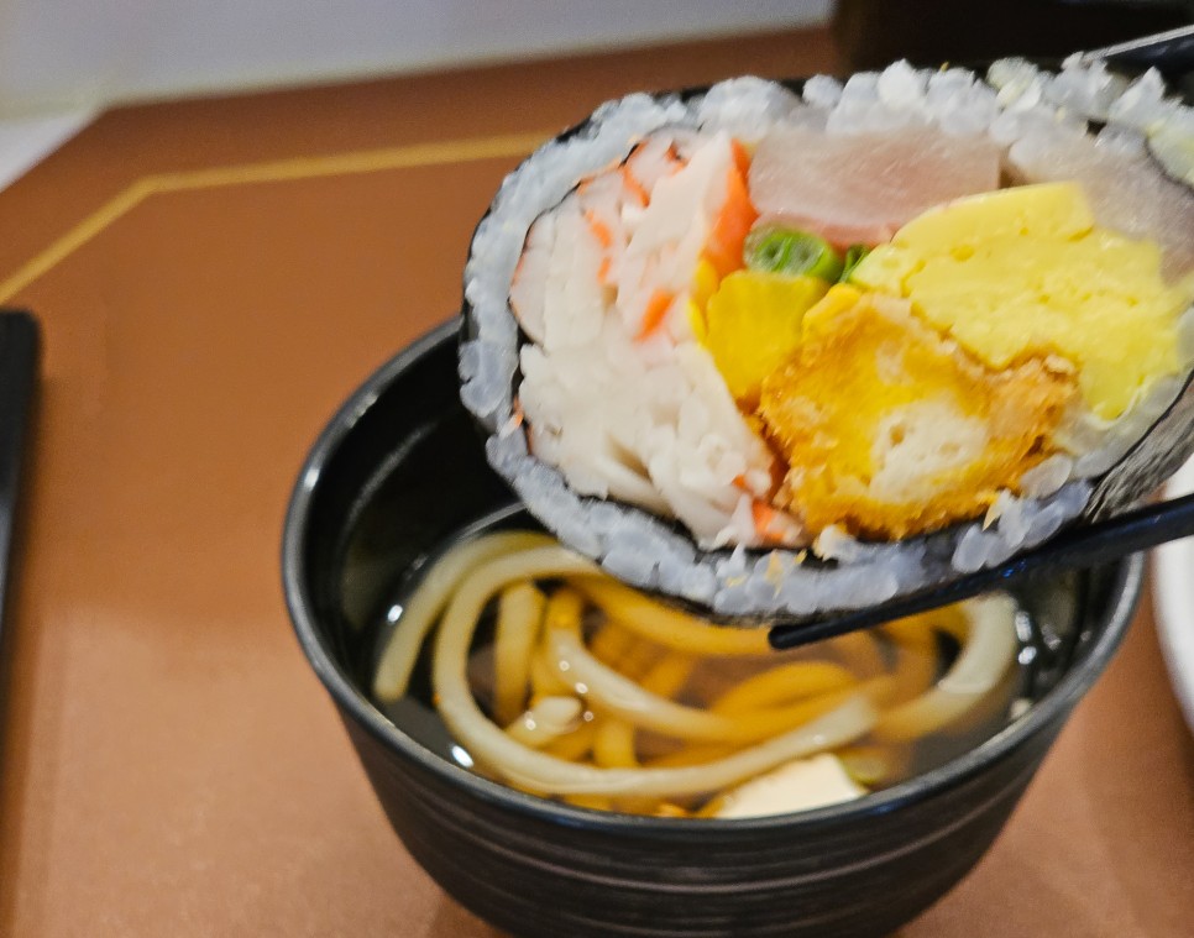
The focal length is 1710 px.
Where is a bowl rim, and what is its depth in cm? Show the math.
Pixel: (591, 817)
Opposite edges: (282, 582), (1042, 730)
Apparent span = √((1042 − 282)² + (730 − 582)²) = 774 px
Real span ≈ 10.3 cm
Distance from the camera = focal length × real span ÷ apparent span = 1710 × 10.3 ÷ 774 = 22.8 cm
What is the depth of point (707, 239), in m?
0.26
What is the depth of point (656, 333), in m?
0.26
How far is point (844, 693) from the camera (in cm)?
29.3
